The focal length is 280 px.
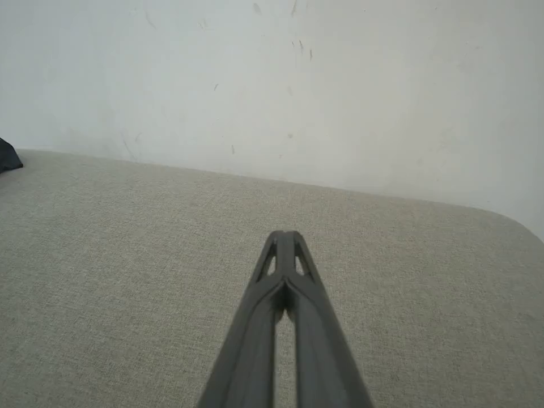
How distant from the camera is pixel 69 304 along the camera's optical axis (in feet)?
0.823

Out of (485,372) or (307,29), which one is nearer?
(485,372)

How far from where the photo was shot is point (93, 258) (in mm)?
295

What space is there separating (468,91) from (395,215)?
10.68 inches

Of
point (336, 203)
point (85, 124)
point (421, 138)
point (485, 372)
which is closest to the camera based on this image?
point (485, 372)

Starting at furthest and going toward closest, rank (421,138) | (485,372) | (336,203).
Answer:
(421,138) → (336,203) → (485,372)

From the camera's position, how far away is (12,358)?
216mm

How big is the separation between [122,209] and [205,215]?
0.357 feet

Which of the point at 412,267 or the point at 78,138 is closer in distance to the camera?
the point at 412,267

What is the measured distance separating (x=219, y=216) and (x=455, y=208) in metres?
0.360

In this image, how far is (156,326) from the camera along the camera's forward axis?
0.774 ft

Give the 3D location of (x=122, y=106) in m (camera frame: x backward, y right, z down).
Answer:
(-0.607, -0.321, -0.209)

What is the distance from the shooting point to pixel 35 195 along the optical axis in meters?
0.395

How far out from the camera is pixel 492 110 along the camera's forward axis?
461 millimetres

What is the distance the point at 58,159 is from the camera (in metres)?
0.512

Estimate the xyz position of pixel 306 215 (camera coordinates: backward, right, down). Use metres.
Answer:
(-0.378, 0.046, 0.015)

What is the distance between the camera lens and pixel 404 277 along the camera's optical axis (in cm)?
28.9

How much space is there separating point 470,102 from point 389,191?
0.709 ft

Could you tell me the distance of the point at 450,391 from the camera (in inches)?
7.95

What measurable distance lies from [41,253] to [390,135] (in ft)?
1.805

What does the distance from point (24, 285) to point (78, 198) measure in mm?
154

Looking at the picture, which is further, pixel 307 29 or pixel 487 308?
pixel 307 29

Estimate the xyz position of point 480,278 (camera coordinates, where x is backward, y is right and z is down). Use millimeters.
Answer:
(-296, 231, 83)
